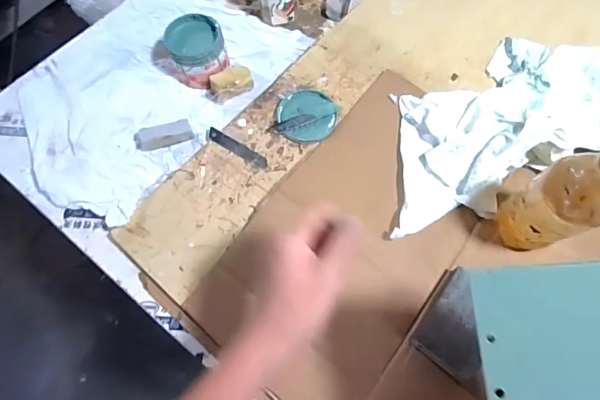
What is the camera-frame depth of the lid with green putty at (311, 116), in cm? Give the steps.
Edge pixels: (274, 116), (339, 116)
True size parallel to the image plane ≈ 9.1 cm
Apparent size = 339 − 274 = 65 px
Focal length ≈ 410 px
Depth = focal length × true size ÷ apparent size = 410 × 9.1 ÷ 65 = 57.4 cm
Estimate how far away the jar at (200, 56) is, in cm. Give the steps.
Edge pixels: (178, 17), (207, 88)
True size parallel to the image plane ≈ 11.4 cm
Apparent size = √((207 − 178)² + (88 − 17)²) = 77 px
Depth = focal length × true size ÷ apparent size = 410 × 11.4 ÷ 77 = 60.7 cm
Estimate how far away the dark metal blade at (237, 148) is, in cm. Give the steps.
Edge pixels: (208, 131), (267, 166)
True size parallel to the image plane ≈ 9.4 cm
Apparent size = √((267 − 208)² + (166 − 131)²) = 69 px
Depth = focal length × true size ÷ apparent size = 410 × 9.4 ÷ 69 = 55.9 cm
